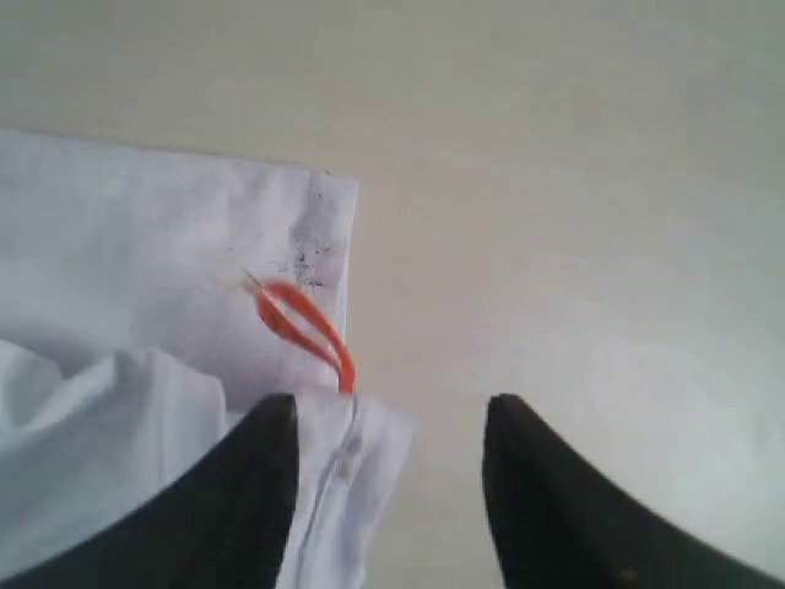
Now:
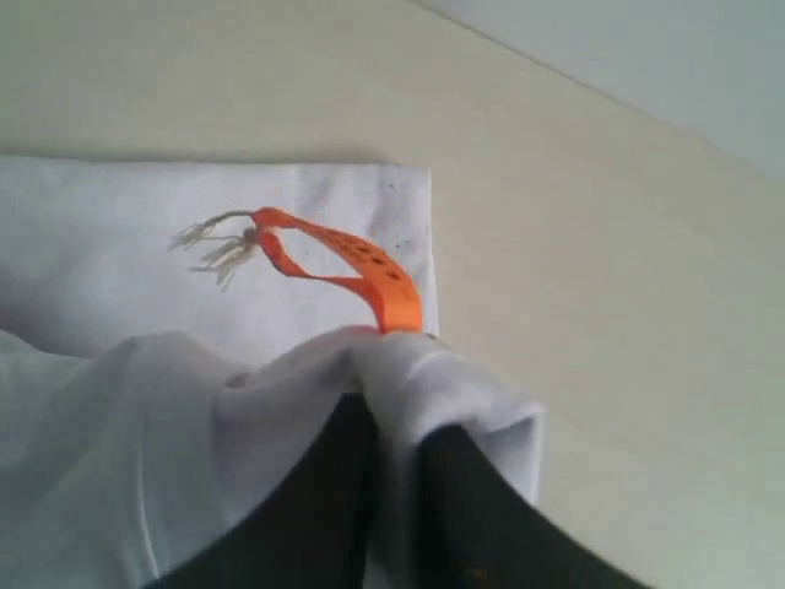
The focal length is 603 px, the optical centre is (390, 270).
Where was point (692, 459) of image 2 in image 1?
[437, 124]
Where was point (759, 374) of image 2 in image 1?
[486, 48]
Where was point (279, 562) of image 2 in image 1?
on the gripper
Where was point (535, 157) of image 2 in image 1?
out of view
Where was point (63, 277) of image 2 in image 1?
out of view
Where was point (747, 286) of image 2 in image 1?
out of view
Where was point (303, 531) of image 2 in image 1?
on the gripper
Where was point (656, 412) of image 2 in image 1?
[403, 91]
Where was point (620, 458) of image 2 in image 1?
[377, 132]
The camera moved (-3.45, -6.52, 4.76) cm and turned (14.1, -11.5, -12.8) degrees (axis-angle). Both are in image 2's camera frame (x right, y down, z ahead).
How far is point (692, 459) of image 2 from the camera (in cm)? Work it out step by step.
Match in image 1: (437, 124)
Lens distortion: small
With the camera's turn undone = (437, 124) rotated by (-14.1, 11.5, 12.8) degrees = (575, 300)
Shift in y = 300 - 459 = -159 px
Pixels from centre = 300 - 270 = 30 px
Depth = (focal length × move down - pixels from centre × move ahead) / shift = (603 × (-6.52) - 30 × 4.76) / (-159) = (-3931.56 - 142.8) / (-159) = -4074.36 / (-159) = 25.6 cm
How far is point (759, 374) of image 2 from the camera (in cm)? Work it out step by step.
Match in image 1: (486, 48)
Lens distortion: small
With the camera's turn undone = (486, 48) rotated by (-14.1, 11.5, 12.8) degrees = (638, 237)
Shift in y = 237 - 374 = -137 px
Pixels from centre = 237 - 270 = -33 px
Depth = (focal length × move down - pixels from centre × move ahead) / shift = (603 × (-6.52) - (-33) × 4.76) / (-137) = (-3931.56 - (-157.08)) / (-137) = -3774.48 / (-137) = 27.6 cm
